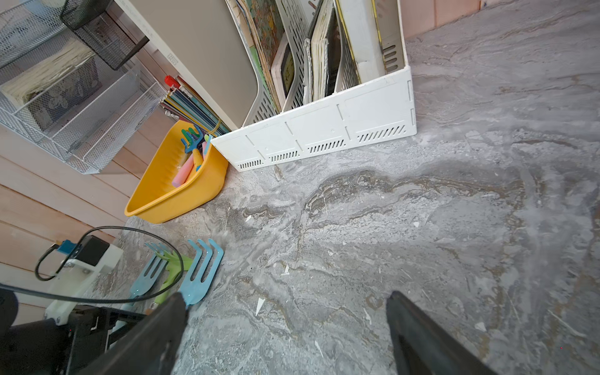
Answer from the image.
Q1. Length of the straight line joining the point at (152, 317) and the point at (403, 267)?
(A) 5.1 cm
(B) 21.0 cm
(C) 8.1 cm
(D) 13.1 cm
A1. B

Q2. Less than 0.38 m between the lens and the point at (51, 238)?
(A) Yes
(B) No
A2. B

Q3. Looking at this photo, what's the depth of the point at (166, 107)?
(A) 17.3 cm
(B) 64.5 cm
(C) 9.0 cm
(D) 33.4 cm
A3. D

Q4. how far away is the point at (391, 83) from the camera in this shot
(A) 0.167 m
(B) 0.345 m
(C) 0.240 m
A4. C

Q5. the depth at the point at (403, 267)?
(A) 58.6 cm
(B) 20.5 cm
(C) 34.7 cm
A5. B

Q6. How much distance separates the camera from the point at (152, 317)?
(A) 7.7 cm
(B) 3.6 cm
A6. A

